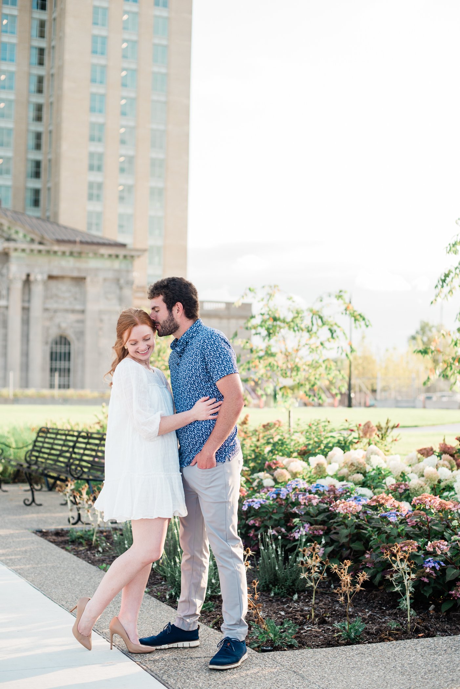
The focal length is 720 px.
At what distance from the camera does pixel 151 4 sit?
2859 inches

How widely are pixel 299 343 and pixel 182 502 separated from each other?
8420 millimetres

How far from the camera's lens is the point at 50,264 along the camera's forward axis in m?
48.8

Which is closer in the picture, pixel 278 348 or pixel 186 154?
pixel 278 348

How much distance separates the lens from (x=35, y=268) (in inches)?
1908

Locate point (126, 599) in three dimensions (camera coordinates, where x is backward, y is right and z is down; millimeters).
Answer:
(-4141, -592, 1457)

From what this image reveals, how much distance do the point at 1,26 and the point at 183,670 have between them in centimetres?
8205

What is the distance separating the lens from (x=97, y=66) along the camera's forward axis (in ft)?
228

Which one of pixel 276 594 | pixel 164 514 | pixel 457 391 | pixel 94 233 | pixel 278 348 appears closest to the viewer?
pixel 164 514

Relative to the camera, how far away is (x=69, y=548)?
23.9ft

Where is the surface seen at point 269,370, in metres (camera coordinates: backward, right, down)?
(-12.73, 0.70, 0.46)

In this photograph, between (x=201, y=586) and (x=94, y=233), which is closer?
(x=201, y=586)

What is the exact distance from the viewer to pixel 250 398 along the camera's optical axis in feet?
45.5

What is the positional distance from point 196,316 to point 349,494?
2.70 m

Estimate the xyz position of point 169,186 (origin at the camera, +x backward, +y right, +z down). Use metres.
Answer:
(-71.00, -5.97, -15.49)

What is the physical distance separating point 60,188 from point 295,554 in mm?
65053

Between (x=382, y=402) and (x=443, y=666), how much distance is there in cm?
5554

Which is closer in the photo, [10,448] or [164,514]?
[164,514]

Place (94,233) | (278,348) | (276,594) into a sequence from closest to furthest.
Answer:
(276,594) → (278,348) → (94,233)

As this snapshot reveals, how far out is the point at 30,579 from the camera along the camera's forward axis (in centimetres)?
590

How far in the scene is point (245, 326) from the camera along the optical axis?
1252 cm

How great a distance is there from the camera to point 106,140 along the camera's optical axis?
6925 cm

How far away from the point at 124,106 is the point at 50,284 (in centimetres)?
2803
